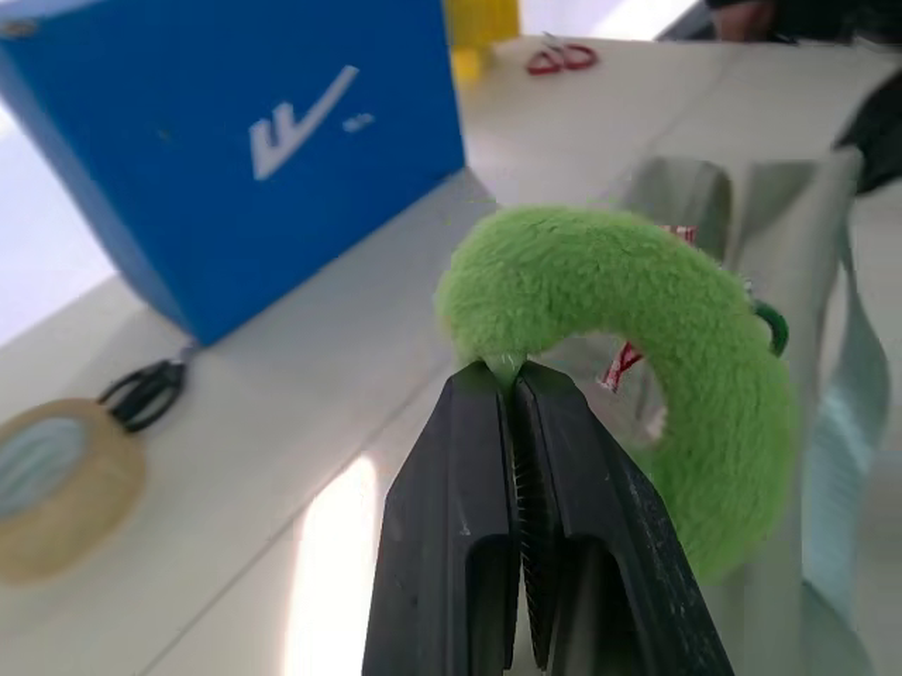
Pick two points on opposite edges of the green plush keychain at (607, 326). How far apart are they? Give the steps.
True size ≈ 6.6 cm
Endpoints: (489, 216), (785, 491)
Size in pixels = sqrt((785 - 489)^2 + (491 - 216)^2) = 404 px
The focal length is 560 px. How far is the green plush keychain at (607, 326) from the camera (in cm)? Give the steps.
Distance from the camera = focal length * true size / size in pixels = 560 * 6.6 / 404 = 9.1 cm
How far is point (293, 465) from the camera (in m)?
0.338
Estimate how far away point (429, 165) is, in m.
0.544
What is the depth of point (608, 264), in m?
0.090
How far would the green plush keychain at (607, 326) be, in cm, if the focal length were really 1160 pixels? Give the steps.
Distance from the camera = focal length * true size / size in pixels = 1160 * 6.6 / 404 = 19.0 cm
